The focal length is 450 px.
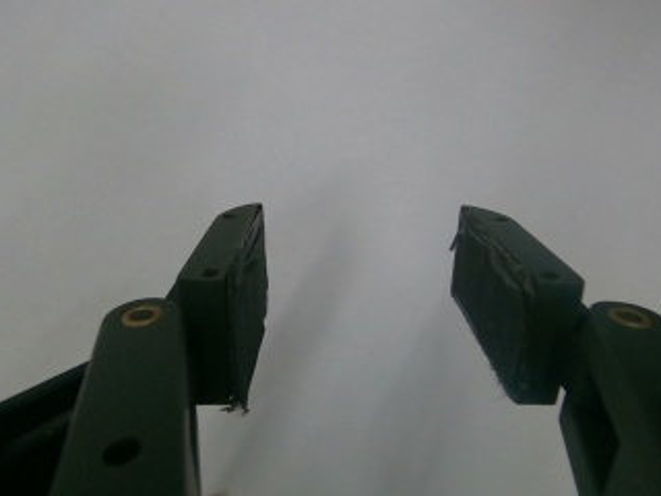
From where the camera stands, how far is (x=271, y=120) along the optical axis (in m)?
0.17

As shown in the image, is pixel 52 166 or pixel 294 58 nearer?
pixel 52 166

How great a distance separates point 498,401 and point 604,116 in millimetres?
128

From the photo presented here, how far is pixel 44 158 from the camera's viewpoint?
152 mm

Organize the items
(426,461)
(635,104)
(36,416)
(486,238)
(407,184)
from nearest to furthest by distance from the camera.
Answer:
(36,416) → (486,238) → (426,461) → (407,184) → (635,104)

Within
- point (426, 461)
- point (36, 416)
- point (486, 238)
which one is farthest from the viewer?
point (426, 461)

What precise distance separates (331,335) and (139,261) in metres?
0.07

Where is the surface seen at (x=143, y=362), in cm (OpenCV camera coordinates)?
(-2.7, 1.7, 6.5)

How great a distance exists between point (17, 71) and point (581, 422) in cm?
19.5

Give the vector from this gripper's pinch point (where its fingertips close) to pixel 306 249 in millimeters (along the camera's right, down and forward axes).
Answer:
(-14, 5, 50)

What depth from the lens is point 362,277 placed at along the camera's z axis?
6.23 inches

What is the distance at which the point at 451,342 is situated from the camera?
0.16 meters

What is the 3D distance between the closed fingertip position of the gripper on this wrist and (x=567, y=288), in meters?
0.05

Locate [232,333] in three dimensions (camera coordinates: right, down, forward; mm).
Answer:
(-18, 15, 81)

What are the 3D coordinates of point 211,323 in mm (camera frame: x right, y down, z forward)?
(-21, 13, 79)

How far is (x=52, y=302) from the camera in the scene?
14.2 cm

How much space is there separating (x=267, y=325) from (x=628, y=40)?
202mm

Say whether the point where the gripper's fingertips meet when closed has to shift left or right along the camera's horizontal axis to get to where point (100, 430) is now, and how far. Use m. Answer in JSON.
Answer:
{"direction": "left", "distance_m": 0.033}

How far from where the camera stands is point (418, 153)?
0.17 m

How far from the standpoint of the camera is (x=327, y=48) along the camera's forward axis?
0.579ft

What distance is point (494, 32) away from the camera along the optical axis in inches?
7.46

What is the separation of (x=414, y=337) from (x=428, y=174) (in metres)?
0.06

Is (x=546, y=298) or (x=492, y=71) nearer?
(x=546, y=298)

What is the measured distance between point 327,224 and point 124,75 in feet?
0.30

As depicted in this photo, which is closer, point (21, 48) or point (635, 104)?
point (21, 48)

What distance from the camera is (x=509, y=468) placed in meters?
0.15

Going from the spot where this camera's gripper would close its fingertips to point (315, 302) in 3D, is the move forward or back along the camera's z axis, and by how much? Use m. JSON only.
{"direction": "forward", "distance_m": 0.046}
